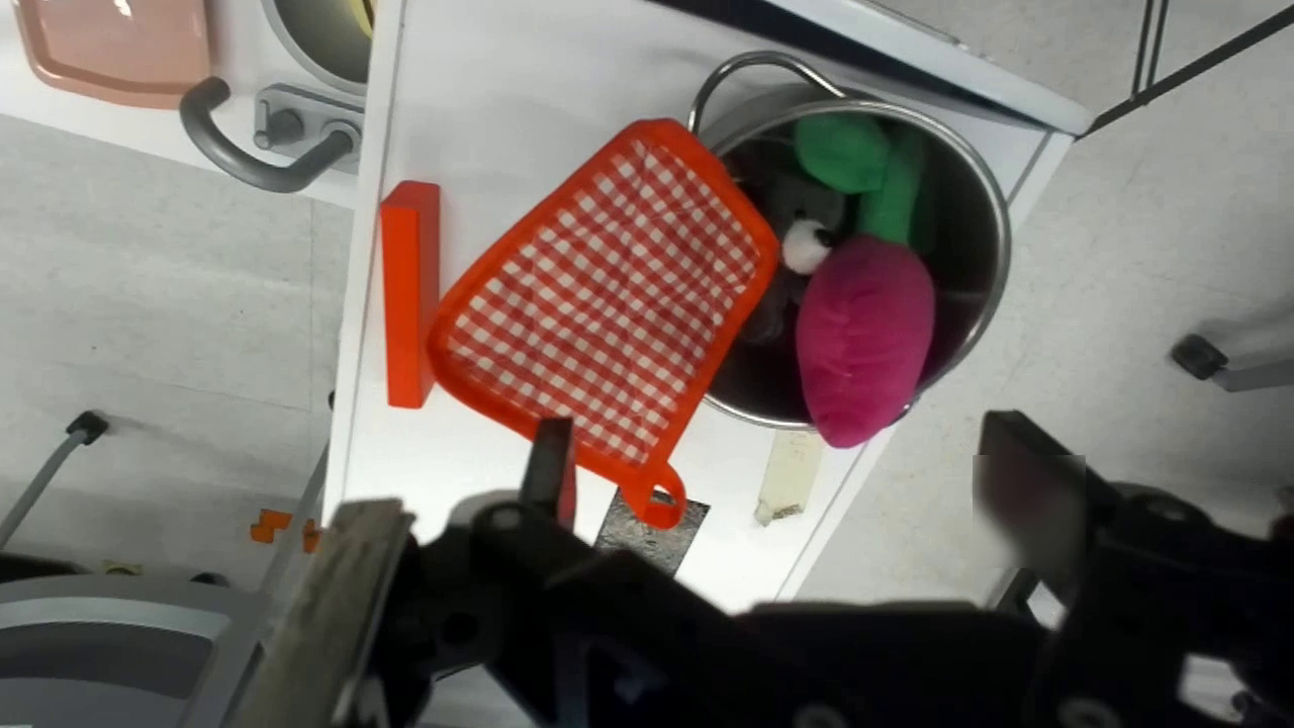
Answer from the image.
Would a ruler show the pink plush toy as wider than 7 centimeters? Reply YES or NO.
NO
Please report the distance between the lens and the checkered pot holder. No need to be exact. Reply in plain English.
The distance between the camera and the checkered pot holder comes out to 24 centimeters.
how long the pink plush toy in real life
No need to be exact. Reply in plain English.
The longest side of the pink plush toy is approximately 7 centimeters.
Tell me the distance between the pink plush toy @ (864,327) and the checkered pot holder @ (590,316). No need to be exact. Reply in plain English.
The 3D distance between the pink plush toy @ (864,327) and the checkered pot holder @ (590,316) comes to 9 centimeters.
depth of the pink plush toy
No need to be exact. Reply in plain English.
Relative to the camera, the pink plush toy sits at a depth of 24 centimeters.
